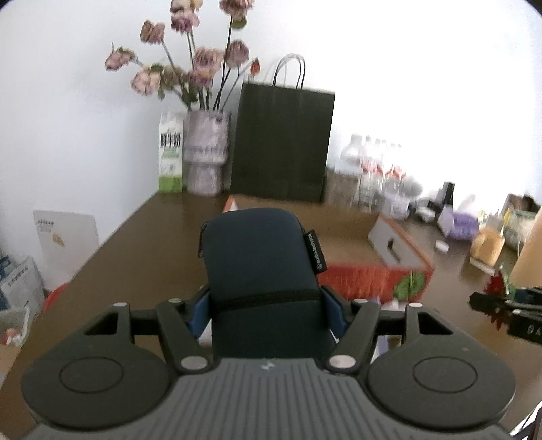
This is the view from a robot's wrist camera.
What's the range from the camera to the dark navy soft zip pouch at x=261, y=267 (inches)?
approx. 5.0 in
Give me the depth of the brown worktop at x=152, y=237. (Unit: inches)
approx. 18.4 in
Which one is less deep in the scene, pixel x=123, y=325 or pixel x=240, y=206?
pixel x=123, y=325
11 in: is pixel x=358, y=19 farther than that from the camera? Reply YES or NO.
YES
What's the z-distance of pixel x=154, y=47 from the camera (inches)?
approx. 23.5 in
